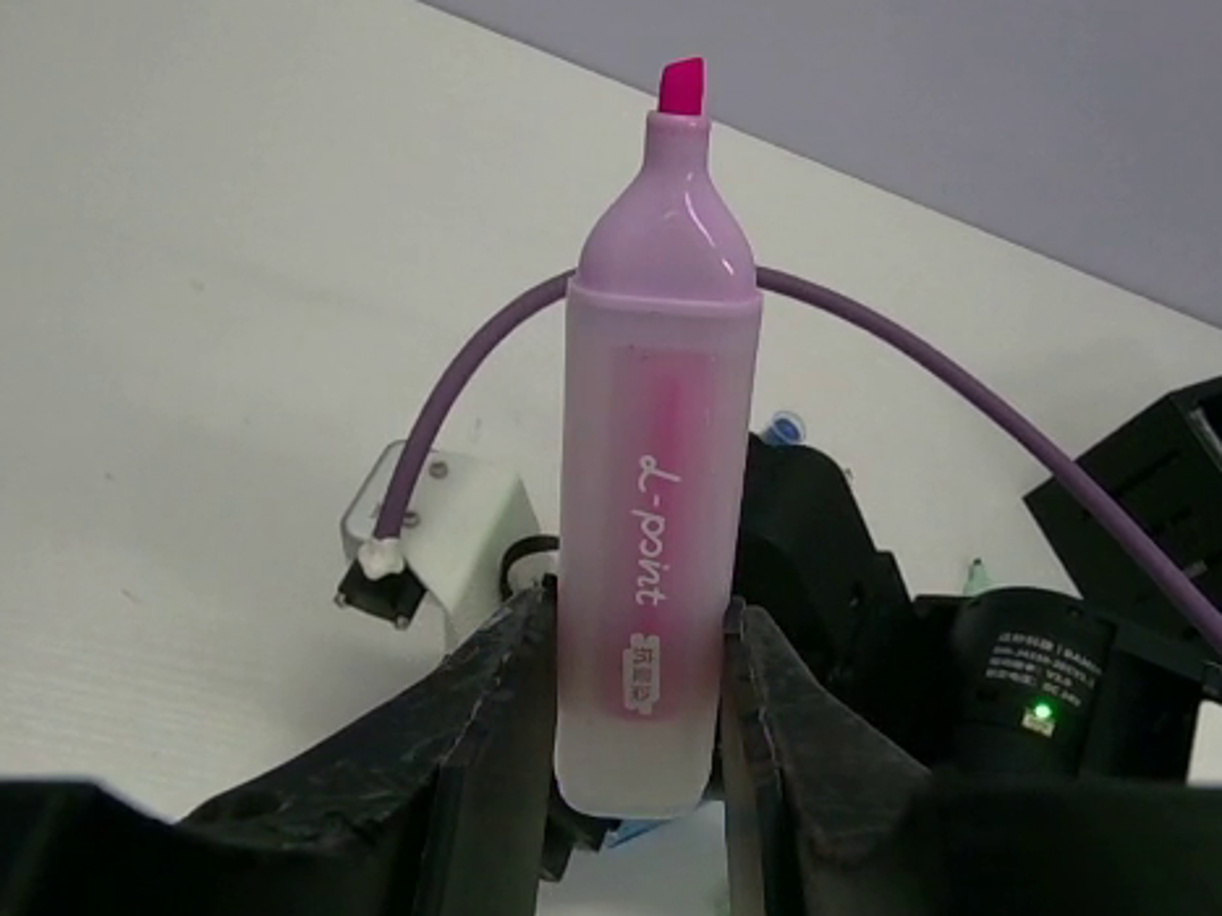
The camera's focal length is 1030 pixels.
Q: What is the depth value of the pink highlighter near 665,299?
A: Its depth is about 4.7 inches.
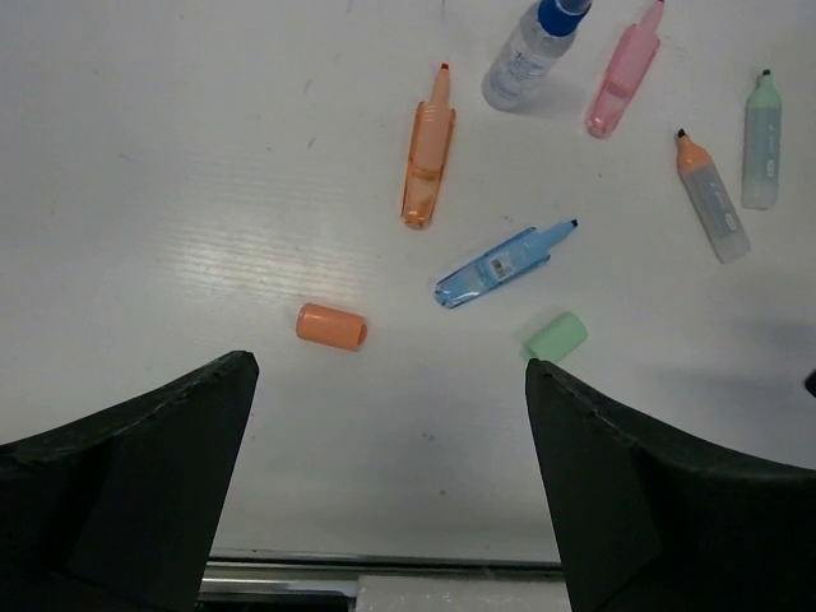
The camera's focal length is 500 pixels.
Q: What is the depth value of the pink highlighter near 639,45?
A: Its depth is about 14.0 inches.
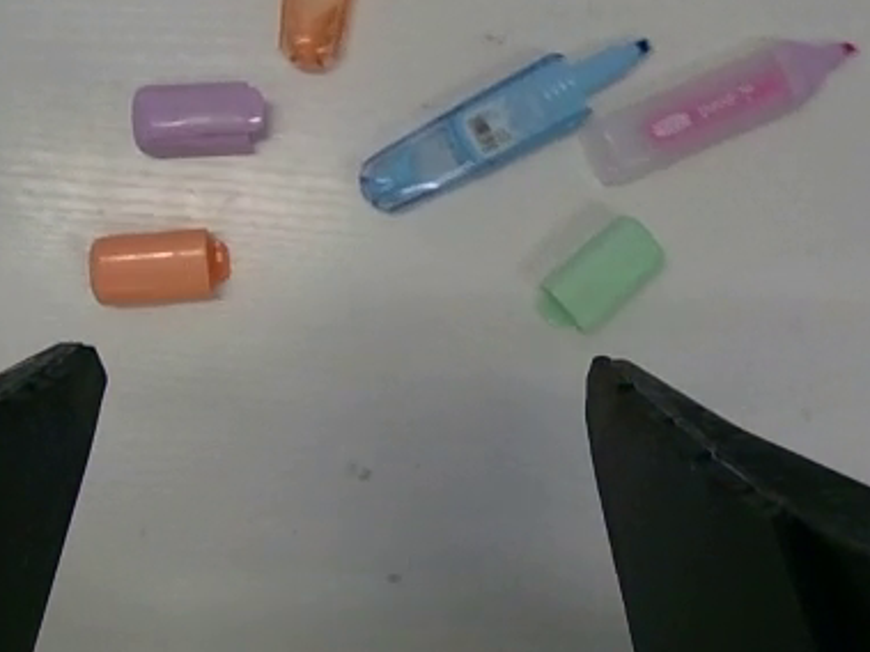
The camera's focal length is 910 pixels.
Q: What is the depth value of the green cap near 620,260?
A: Its depth is about 12.1 inches.
